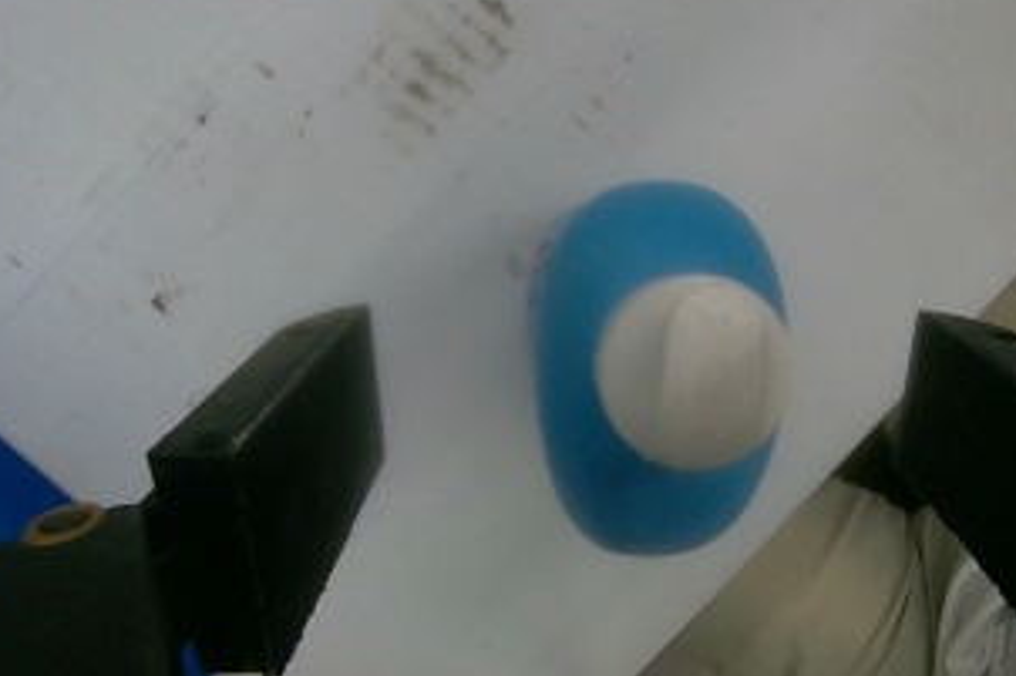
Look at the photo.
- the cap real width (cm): 2.9
